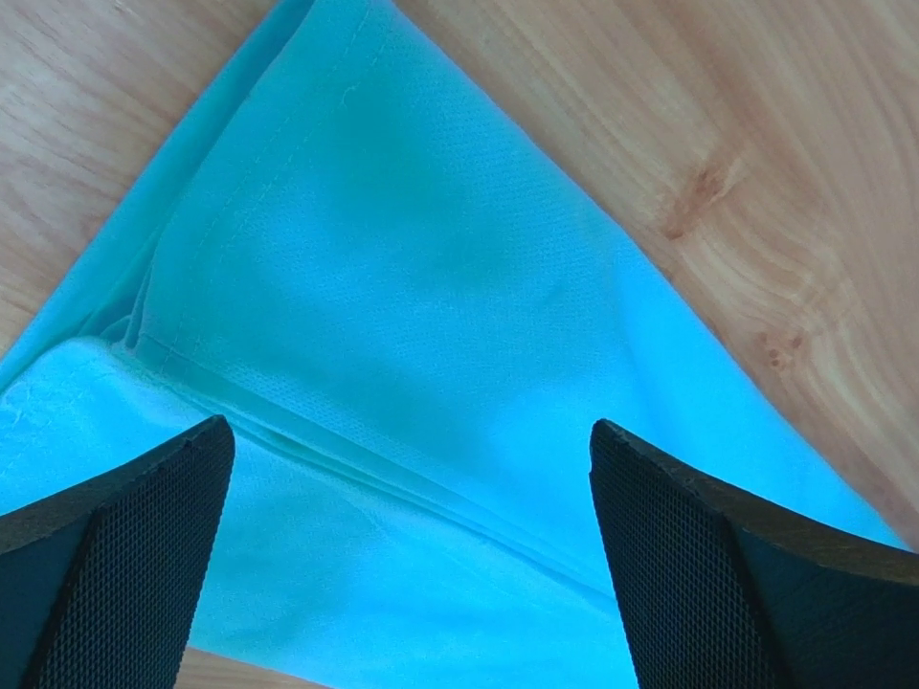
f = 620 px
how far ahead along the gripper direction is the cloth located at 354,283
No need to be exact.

Something like 5 centimetres.

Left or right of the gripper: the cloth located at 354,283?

left

